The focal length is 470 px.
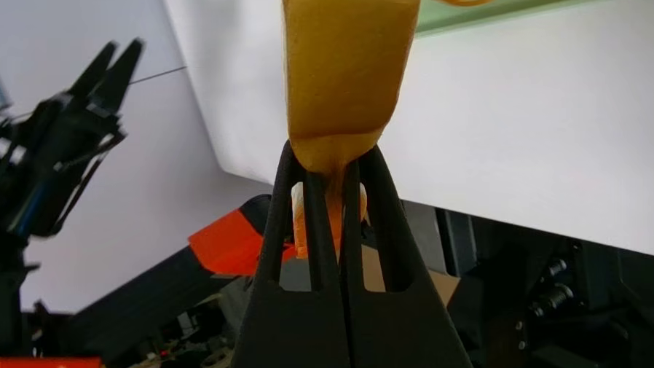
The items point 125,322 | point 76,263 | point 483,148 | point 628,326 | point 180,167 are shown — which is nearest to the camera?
point 483,148

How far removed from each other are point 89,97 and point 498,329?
16.70 inches

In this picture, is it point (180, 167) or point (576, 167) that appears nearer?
point (576, 167)

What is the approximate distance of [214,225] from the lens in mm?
644

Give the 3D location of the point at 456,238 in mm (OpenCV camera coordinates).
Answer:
(149, 63, 571)

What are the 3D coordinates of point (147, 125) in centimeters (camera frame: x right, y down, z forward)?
(-31.7, -10.2, 80.3)

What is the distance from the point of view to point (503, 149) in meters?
0.333

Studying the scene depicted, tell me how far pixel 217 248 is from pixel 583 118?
18.29 inches

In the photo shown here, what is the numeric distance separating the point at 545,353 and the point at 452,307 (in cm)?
10.9

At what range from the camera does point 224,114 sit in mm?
744

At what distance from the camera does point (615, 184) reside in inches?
11.00

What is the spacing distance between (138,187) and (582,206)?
0.703 metres

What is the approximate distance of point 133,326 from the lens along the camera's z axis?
0.540 metres

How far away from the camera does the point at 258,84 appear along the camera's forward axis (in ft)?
1.987

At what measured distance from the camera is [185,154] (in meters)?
0.848

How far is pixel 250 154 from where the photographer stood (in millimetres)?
716

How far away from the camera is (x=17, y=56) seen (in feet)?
2.219

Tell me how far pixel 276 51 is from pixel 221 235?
25.6cm

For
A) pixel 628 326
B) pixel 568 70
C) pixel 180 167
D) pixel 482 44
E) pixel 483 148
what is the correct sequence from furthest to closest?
pixel 180 167 → pixel 628 326 → pixel 483 148 → pixel 482 44 → pixel 568 70

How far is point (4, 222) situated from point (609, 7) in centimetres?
49.3

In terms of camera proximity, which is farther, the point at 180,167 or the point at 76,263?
the point at 180,167

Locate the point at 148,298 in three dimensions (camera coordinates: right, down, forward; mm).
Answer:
(-220, 140, 566)

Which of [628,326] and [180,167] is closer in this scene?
[628,326]
